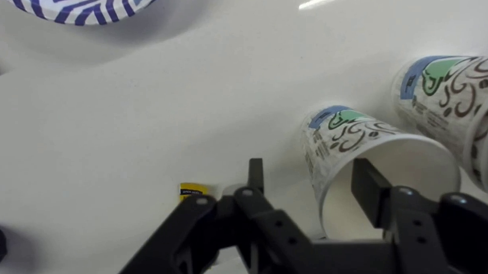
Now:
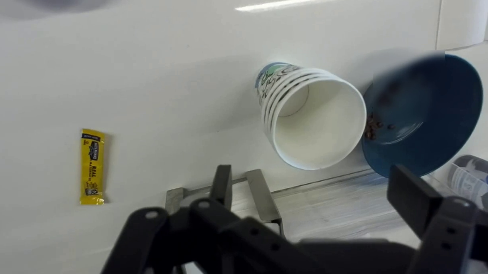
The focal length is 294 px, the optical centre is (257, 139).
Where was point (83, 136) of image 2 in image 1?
[182, 192]
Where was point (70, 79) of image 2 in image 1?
[159, 124]
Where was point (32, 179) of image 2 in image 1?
[128, 247]
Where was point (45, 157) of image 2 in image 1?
[139, 220]
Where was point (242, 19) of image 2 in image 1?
[376, 3]
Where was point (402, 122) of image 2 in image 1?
out of view
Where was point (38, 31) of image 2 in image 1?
[117, 71]
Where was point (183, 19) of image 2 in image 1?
[295, 20]
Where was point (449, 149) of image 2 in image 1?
out of view
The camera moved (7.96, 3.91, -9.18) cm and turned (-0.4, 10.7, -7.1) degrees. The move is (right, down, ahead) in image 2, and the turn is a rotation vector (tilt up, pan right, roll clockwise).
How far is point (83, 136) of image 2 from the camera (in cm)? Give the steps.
Match in image 1: (182, 192)
Lens distortion: small
Corrected for the turn = (182, 192) rotated by (0.4, -10.7, 7.1) degrees = (114, 180)
Shift in y = 180 - 136 = 44 px
Pixels from centre = 180 - 139 = 41 px
Depth = (focal length × move down - pixels from centre × move ahead) / shift = (294 × 3.91 - 41 × (-9.18)) / 44 = (1149.54 - (-376.38)) / 44 = 1525.92 / 44 = 34.7 cm
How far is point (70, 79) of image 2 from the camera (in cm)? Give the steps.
Match in image 1: (159, 124)
Lens distortion: small
Corrected for the turn = (159, 124) rotated by (0.4, -10.7, 7.1) degrees = (96, 104)
Shift in x = 96 - 70 = 26 px
Pixels from centre = 96 - 257 = -161 px
Depth = (focal length × move right - pixels from centre × move ahead) / shift = (294 × 7.96 - (-161) × (-9.18)) / 26 = (2340.24 - 1477.98) / 26 = 862.26 / 26 = 33.2 cm
